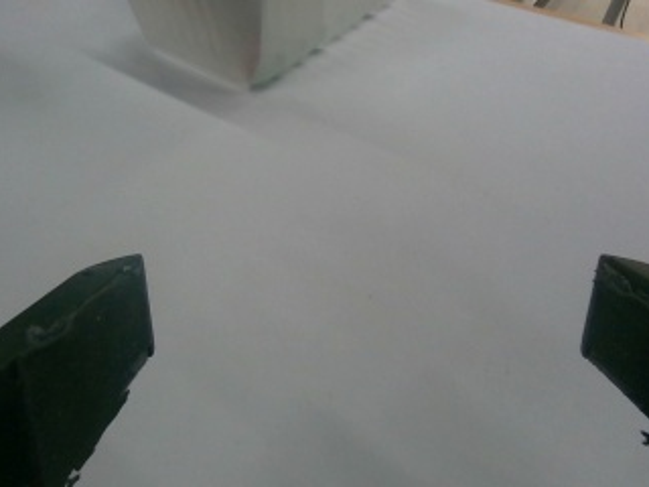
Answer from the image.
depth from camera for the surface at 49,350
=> 0.059 meters.
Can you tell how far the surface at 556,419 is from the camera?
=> 0.168 meters.
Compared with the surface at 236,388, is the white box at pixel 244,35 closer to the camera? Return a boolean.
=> False
